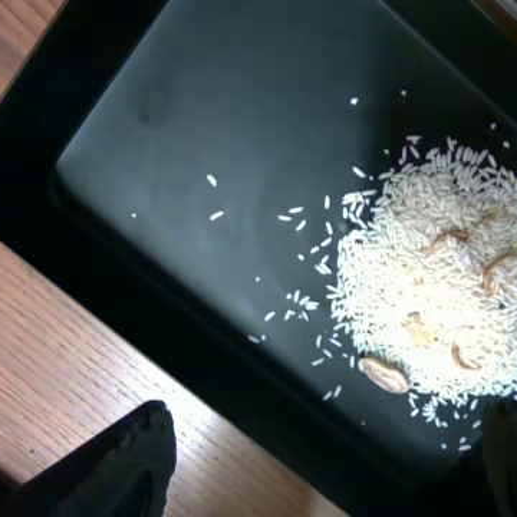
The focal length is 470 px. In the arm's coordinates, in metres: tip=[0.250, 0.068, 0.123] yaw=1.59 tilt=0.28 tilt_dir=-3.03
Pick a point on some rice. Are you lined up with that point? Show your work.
Rice: pixel (454, 267)
Where the gripper would land: (330, 281)
Offset right in the picture ~ 0.056 m
Offset up in the picture ~ 0.010 m
Picture right, in the arm's axes = (cos(yaw), sin(yaw)) = (cos(1.59), sin(1.59)) = (-0.019, 1.000)
Picture up, in the arm's axes = (-sin(yaw), cos(yaw)) = (-1.000, -0.019)
Move = offset right * picture right + offset up * picture up = 0.056 * (-0.019, 1.000) + 0.010 * (-1.000, -0.019) = (-0.011, 0.056) m
Goal = tip + move = (0.250, 0.068) + (-0.011, 0.056) = (0.239, 0.124) m
Distance to move = sqrt((-0.011)**2 + 0.056**2) = 0.057 m
Lined up (within 0.02 m)? 0.057 >= 0.02, so no
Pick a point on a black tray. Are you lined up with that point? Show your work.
Black tray: pixel (224, 105)
Where the gripper would land: (330, 281)
Offset right in the picture ~ -0.048 m
Offset up in the picture ~ 0.081 m
Picture right, in the arm's axes = (cos(yaw), sin(yaw)) = (cos(1.59), sin(1.59)) = (-0.019, 1.000)
Picture up, in the arm's axes = (-sin(yaw), cos(yaw)) = (-1.000, -0.019)
Move = offset right * picture right + offset up * picture up = -0.048 * (-0.019, 1.000) + 0.081 * (-1.000, -0.019) = (-0.080, -0.050) m
Goal = tip + move = (0.250, 0.068) + (-0.080, -0.050) = (0.170, 0.018) m
Distance to move = sqrt((-0.080)**2 + (-0.050)**2) = 0.094 m
Lined up (within 0.02 m)? 0.094 >= 0.02, so no
